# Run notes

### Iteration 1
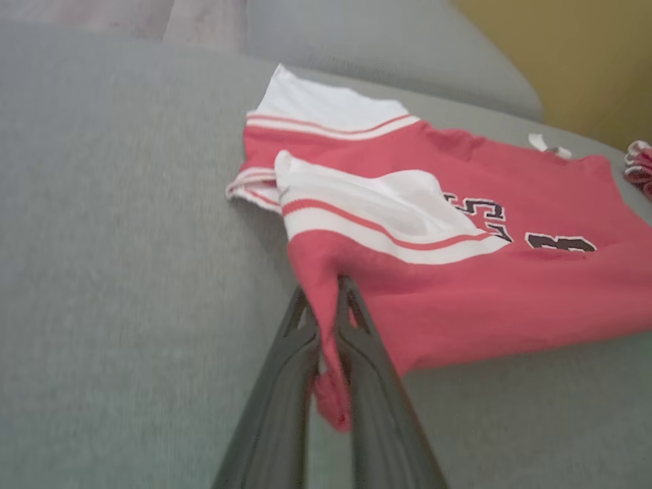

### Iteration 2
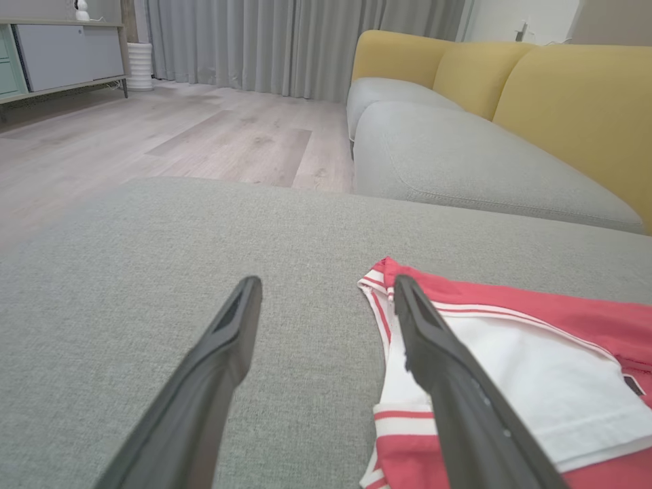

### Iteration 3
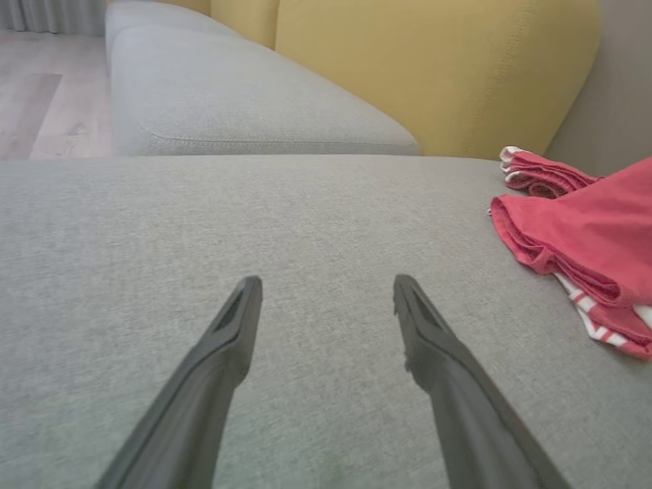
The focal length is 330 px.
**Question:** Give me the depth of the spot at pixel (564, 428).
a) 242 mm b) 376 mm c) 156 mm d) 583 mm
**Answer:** c

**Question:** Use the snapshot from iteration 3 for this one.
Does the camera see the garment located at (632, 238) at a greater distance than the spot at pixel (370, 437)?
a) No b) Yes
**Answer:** b

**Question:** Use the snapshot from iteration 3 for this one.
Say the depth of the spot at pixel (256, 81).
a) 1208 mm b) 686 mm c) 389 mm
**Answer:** b

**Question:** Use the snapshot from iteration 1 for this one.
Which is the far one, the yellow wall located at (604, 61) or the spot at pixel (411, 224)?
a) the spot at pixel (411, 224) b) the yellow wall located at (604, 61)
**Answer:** b

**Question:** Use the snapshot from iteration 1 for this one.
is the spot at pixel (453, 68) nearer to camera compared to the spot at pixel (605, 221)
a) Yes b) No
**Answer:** b

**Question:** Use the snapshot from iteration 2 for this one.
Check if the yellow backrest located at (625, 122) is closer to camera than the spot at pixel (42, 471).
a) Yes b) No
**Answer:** b

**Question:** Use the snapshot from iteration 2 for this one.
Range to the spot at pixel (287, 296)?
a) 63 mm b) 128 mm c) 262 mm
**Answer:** c

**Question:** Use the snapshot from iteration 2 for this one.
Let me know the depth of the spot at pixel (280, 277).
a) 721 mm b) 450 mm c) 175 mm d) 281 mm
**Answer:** d

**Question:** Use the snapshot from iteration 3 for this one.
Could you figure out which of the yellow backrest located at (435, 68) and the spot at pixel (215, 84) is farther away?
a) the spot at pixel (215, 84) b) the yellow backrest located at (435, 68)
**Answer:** b

